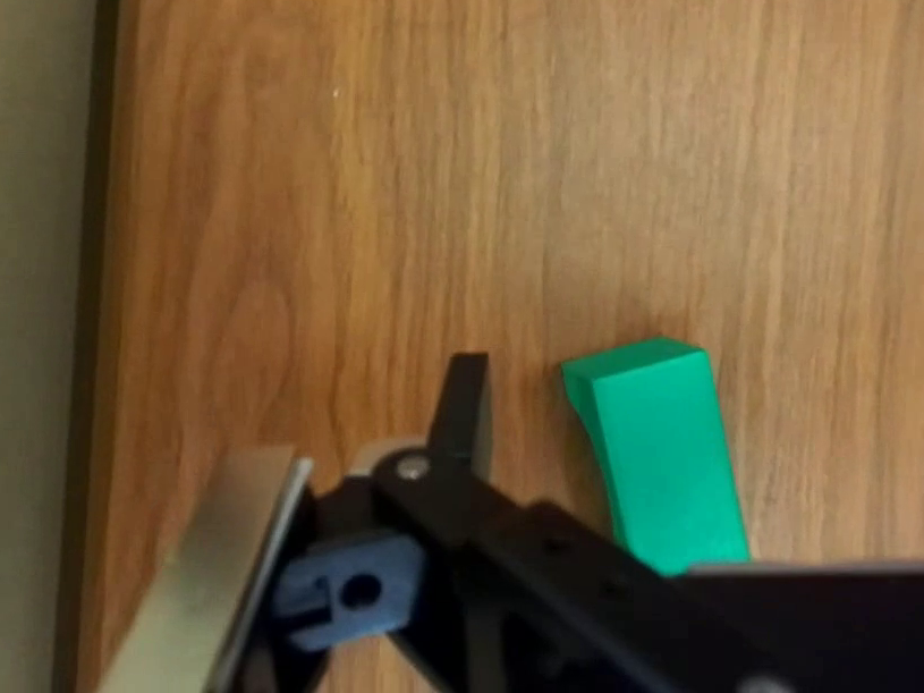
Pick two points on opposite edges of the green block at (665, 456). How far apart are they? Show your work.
Physical size ≈ 3.3 cm
Edges: (601, 470), (727, 443)
Size in the image = √((727 − 601)² + (470 − 443)²) = 129 px
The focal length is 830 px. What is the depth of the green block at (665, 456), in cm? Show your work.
Distance from the camera = focal length × physical size ÷ size in the image = 830 × 3.3 ÷ 129 = 21.2 cm
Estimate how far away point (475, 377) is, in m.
0.14
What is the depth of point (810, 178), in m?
0.24
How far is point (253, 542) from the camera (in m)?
0.10
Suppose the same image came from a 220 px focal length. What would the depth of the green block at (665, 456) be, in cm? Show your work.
Distance from the camera = focal length × physical size ÷ size in the image = 220 × 3.3 ÷ 129 = 5.6 cm
